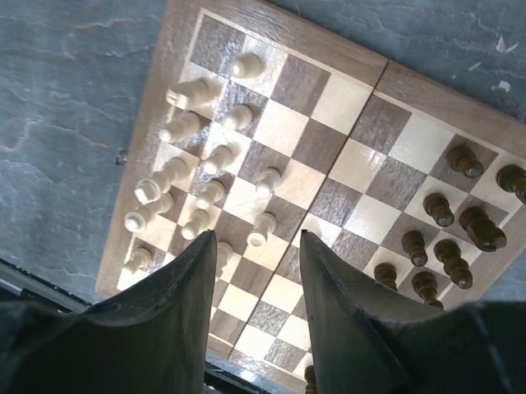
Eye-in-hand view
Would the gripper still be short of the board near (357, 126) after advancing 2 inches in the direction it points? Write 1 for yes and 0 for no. 1
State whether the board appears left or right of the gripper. right
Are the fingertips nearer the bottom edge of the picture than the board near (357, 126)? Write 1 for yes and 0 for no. 1
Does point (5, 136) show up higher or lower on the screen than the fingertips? higher
